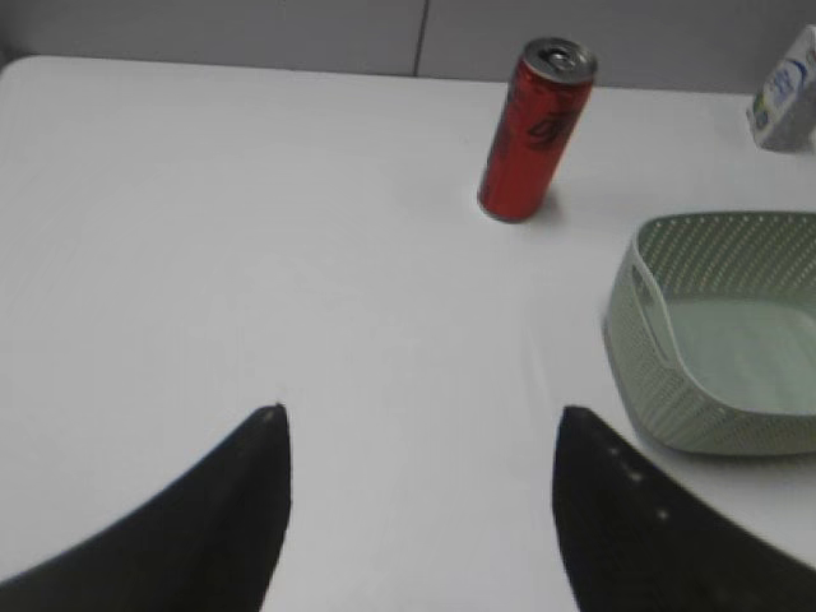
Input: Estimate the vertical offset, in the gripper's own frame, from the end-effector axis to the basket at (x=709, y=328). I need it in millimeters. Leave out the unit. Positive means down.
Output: 123
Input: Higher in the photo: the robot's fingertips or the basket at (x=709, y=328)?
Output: the basket at (x=709, y=328)
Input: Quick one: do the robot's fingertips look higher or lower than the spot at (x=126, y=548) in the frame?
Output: higher
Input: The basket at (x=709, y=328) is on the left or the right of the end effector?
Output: right
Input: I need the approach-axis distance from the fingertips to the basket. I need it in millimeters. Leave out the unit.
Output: 336
